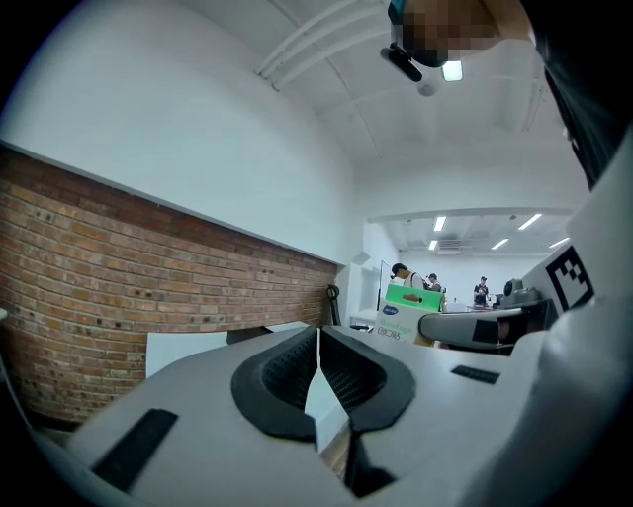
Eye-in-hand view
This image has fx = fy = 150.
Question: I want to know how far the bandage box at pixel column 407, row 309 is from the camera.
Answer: 15.0 cm

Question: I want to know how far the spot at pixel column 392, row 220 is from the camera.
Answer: 192.1 cm

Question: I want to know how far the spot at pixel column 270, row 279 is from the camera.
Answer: 112.8 cm

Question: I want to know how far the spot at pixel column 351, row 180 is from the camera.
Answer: 210.4 cm

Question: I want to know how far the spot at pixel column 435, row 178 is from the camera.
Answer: 148.9 cm

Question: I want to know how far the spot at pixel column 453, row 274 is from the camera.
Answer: 492.0 cm

